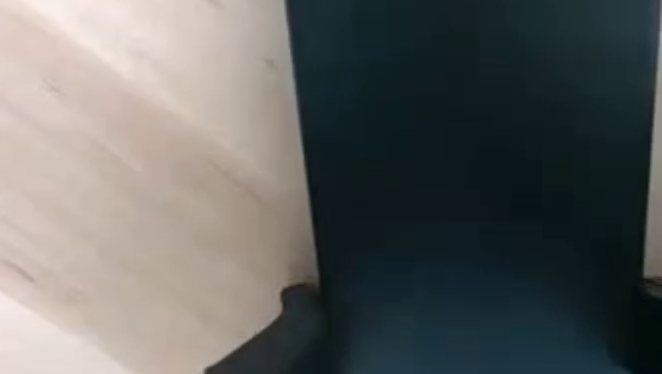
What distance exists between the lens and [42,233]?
0.106m

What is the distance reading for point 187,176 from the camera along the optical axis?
0.332 ft

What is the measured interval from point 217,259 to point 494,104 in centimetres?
5.1

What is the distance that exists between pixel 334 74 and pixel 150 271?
0.152 ft

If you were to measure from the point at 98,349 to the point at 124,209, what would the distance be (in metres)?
0.026

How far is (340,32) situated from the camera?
0.269ft

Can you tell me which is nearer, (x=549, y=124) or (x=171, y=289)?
(x=549, y=124)

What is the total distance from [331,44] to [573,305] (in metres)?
0.051

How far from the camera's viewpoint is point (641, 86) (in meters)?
0.079

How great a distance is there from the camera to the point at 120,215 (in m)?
0.104

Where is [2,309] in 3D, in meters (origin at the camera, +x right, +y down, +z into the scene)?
(-0.053, 0.020, 0.111)

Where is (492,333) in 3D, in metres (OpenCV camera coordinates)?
(0.024, 0.022, 0.093)

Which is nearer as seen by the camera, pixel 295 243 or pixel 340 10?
pixel 340 10

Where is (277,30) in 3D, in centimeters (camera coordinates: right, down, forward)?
(-0.7, -2.2, 9.2)

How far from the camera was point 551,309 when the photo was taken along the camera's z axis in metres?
0.091

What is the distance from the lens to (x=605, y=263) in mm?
88

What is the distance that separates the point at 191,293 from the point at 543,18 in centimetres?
6.9

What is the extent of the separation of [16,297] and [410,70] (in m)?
0.074

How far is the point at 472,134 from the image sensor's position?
84mm

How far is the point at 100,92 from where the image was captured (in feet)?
0.319
